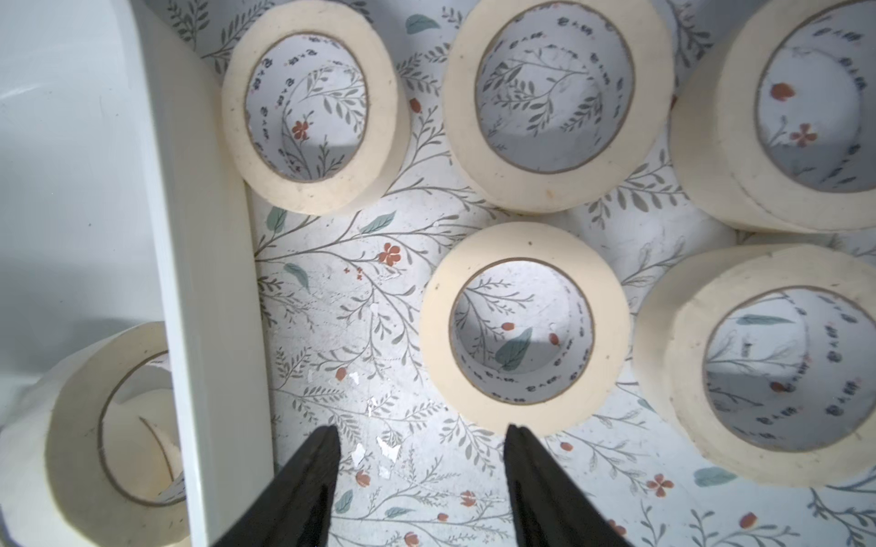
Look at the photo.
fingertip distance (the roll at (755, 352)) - 226mm
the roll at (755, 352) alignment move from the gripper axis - 204mm right, then 41mm down
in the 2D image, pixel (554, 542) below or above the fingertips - below
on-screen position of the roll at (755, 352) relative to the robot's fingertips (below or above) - above
